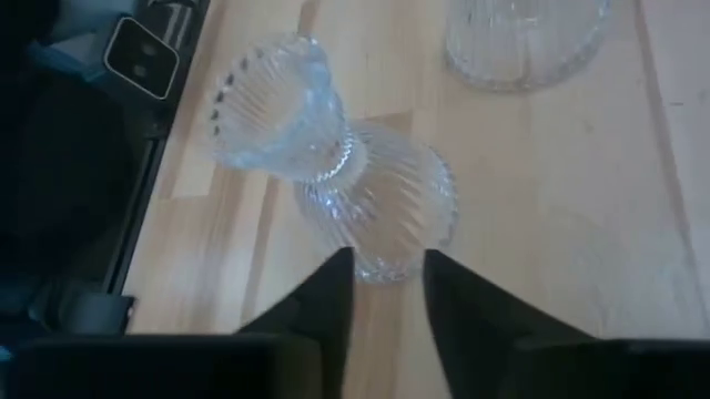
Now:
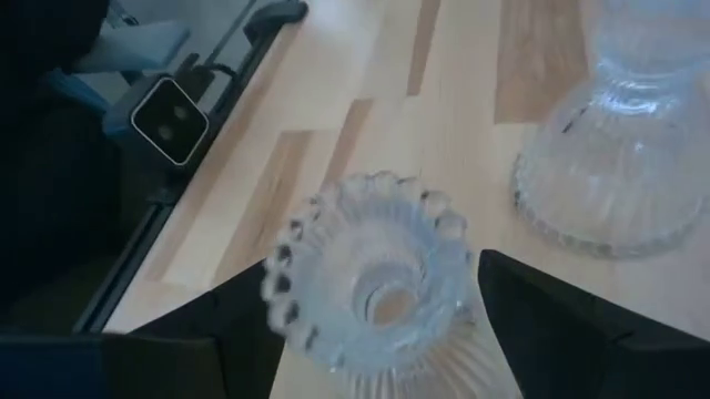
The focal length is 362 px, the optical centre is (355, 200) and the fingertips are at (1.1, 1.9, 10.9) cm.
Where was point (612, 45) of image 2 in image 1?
out of view
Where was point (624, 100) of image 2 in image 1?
out of view
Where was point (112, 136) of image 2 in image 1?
[95, 84]
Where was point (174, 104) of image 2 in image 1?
[141, 42]
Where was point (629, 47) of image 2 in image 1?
out of view
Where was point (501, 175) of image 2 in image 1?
[435, 48]
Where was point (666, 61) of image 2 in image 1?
out of view
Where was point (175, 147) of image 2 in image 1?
[154, 84]
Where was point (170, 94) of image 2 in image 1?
[133, 33]
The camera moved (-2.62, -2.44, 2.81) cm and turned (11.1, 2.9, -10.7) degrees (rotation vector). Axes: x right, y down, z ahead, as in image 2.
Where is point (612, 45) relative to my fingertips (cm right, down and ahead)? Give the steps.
Same point in image 1: out of view, so can't triangulate
Estimated depth ≈ 9.6 cm
Right of the camera = (x - centre x) × depth / focal length = (612 - 355) × 9.6 / 362 = 6.8 cm
Down from the camera = (y - centre y) × depth / focal length = (45 - 200) × 9.6 / 362 = -4.1 cm
From the fingertips = (right, down, depth) - fingertips = (6.8, -4.1, 9.6) - (1.1, 1.9, 10.9) = (5.7, -6.0, -1.3) cm
Is that point where the fingertips would close? no
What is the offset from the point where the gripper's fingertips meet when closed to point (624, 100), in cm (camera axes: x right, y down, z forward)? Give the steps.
Same point in image 1: out of view, so can't triangulate
Estimated depth ≈ 10.8 cm
Right of the camera = (x - centre x) × depth / focal length = (624 - 355) × 10.8 / 362 = 8.0 cm
Down from the camera = (y - centre y) × depth / focal length = (100 - 200) × 10.8 / 362 = -3.0 cm
From the fingertips = (right, down, depth) - fingertips = (8.0, -3.0, 10.8) - (1.1, 1.9, 10.9) = (6.9, -4.9, -0.1) cm
Is that point where the fingertips would close? no
